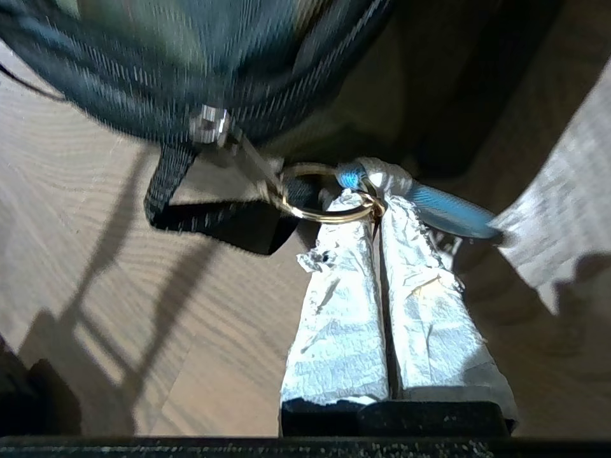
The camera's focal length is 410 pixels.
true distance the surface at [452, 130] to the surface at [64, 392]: 0.399 m.
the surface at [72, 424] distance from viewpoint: 0.380 m.
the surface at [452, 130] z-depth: 0.221 m.
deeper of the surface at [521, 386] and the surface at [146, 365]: The surface at [146, 365].
